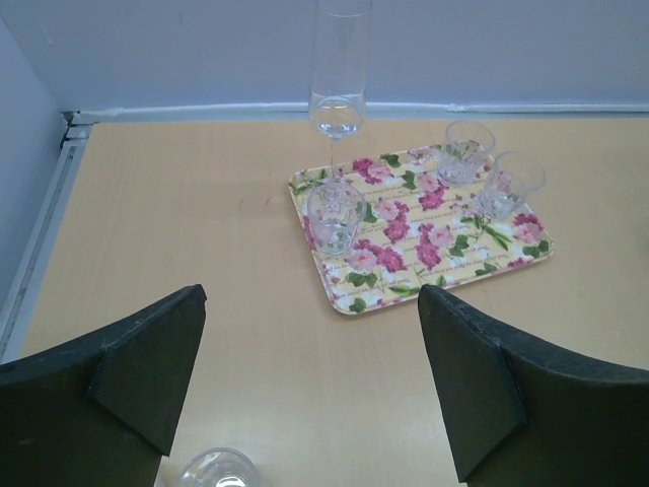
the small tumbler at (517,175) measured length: 3.4 inches.
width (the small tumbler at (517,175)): 2.1 inches.
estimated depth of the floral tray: 19.7 inches.
